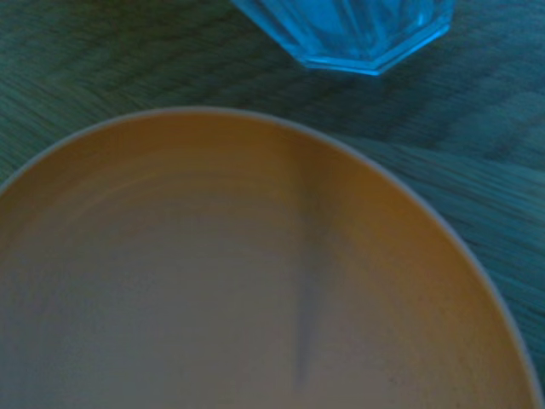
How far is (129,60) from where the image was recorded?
0.556ft

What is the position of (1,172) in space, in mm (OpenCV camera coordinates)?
(-99, -12, 182)

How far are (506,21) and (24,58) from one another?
15.6cm

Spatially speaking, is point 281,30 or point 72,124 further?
point 72,124

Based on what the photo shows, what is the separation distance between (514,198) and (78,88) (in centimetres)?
14.1

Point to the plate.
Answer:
(213,281)

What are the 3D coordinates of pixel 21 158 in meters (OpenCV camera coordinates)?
(-0.090, -0.017, 0.180)

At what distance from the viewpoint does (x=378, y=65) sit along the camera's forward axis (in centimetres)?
13.9

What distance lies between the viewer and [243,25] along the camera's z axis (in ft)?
0.519

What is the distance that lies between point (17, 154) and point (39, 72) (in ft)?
0.098

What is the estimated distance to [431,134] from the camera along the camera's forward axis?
0.467 ft

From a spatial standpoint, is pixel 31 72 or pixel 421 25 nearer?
pixel 421 25

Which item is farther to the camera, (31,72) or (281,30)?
(31,72)

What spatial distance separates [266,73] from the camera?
0.156 meters

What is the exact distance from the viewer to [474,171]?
13.9 cm

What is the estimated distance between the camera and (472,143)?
139 mm

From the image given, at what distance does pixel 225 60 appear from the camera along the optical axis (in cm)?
16.0

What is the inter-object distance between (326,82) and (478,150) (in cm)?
4.7
